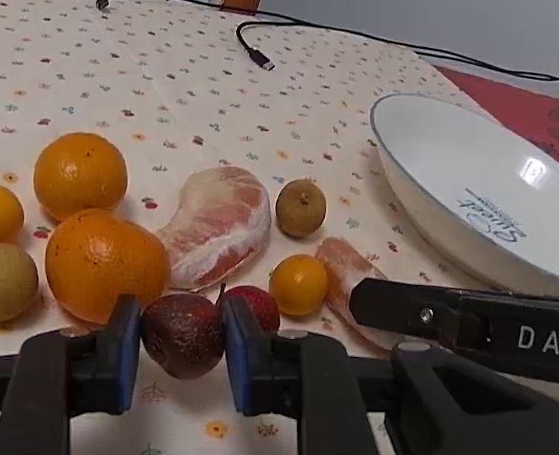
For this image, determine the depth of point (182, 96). 14.0 in.
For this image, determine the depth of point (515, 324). 5.2 in.
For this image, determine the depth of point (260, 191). 10.0 in.
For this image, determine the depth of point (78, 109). 11.6 in.
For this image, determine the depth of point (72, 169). 8.1 in.
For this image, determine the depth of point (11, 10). 15.1 in.
